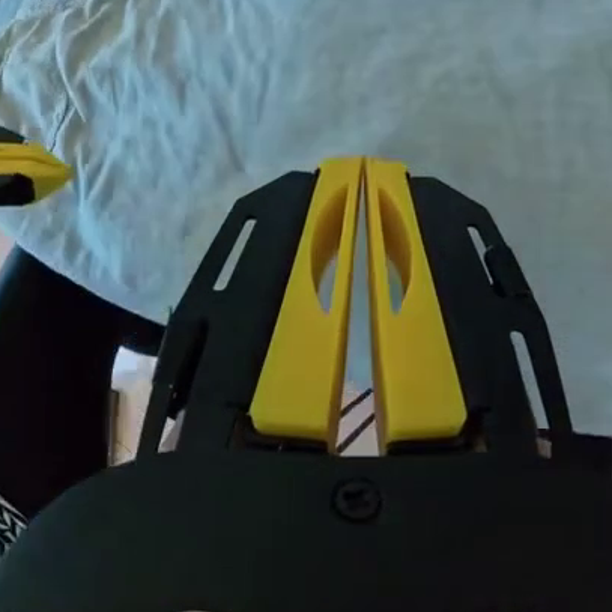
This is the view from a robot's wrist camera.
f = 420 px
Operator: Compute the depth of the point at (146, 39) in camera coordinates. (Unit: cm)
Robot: Estimated at 42.0 cm.
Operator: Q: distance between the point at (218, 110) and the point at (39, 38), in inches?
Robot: It comes to 19.0 in.
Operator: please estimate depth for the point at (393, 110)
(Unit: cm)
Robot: The camera is 28.4 cm from the point at (393, 110).
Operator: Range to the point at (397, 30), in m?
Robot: Estimated at 0.276 m.
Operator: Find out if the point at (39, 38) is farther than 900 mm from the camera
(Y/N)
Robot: N
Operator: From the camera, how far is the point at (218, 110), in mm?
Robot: 367 mm from the camera.
